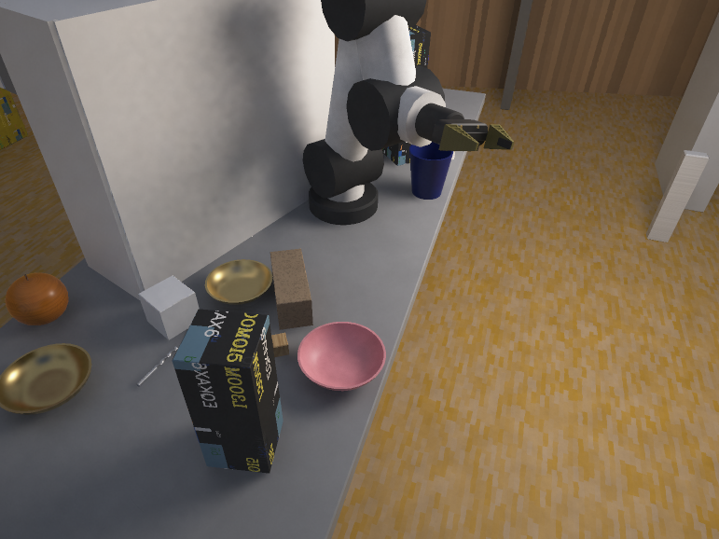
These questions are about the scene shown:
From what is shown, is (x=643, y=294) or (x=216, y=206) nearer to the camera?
(x=216, y=206)

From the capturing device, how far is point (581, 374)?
1.46 metres

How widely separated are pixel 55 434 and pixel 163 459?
0.467ft

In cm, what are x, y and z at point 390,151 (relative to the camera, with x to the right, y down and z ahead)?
(6.9, -26.7, 115.7)

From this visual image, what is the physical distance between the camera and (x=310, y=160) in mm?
933

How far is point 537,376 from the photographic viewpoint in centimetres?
145.5

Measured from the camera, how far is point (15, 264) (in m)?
1.80

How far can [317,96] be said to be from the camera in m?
0.93

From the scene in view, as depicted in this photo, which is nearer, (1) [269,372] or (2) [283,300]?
(1) [269,372]

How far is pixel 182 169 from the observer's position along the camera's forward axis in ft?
2.44

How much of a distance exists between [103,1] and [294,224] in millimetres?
462

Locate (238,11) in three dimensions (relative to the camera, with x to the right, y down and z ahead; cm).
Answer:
(-17.1, -36.2, 71.9)

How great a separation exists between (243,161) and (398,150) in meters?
0.40

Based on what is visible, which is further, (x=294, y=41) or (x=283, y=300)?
(x=294, y=41)

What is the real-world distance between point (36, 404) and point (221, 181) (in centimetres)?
40.2

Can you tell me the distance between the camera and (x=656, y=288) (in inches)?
69.18

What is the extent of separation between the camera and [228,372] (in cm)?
46.8

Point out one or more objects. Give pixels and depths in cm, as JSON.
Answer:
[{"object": "box", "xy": [291, 289], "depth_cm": 74.1}, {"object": "bowl", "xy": [43, 379], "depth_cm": 67.0}, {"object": "block", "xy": [280, 345], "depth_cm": 69.8}]
